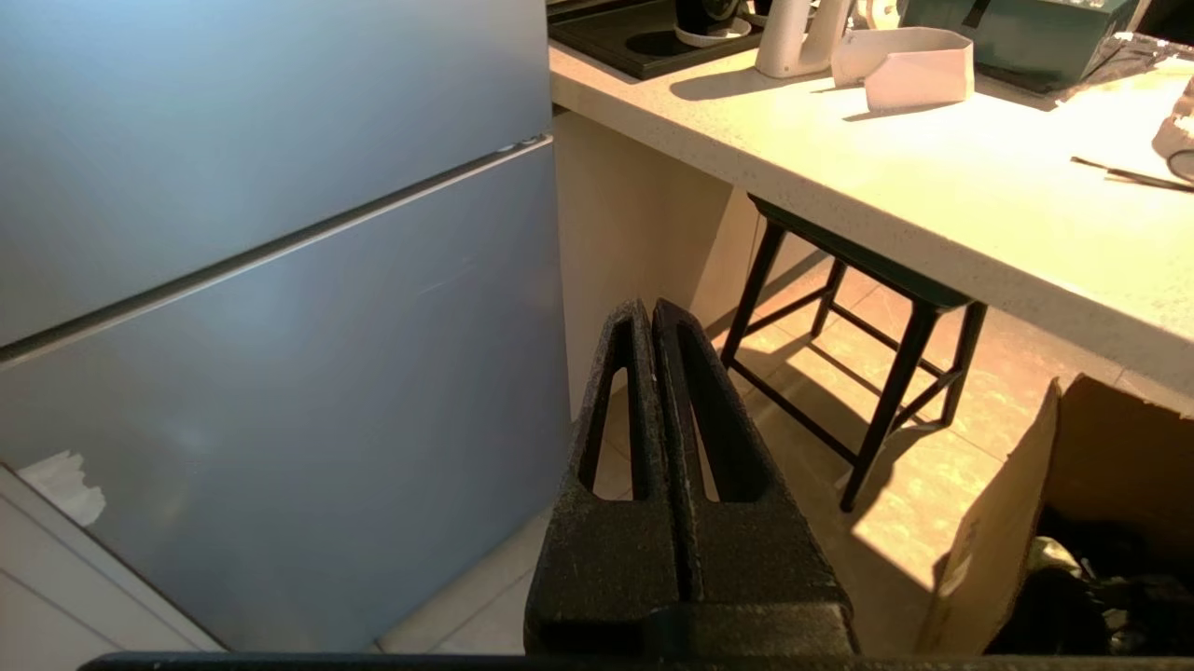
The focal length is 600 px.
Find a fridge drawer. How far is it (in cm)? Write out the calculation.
Location: (312, 417)
Edge pixels: (100, 541), (564, 350)
Size in pixels = √((564 − 100)² + (541 − 350)²) = 502 px
Actual size ≈ 64.9 cm
Depth = focal length × actual size ÷ size in pixels = 600 × 64.9 ÷ 502 = 77.6 cm
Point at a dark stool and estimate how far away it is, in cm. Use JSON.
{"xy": [935, 299], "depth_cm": 92.5}
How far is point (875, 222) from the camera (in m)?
0.530
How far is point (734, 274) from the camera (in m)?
1.593
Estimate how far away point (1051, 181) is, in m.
0.556
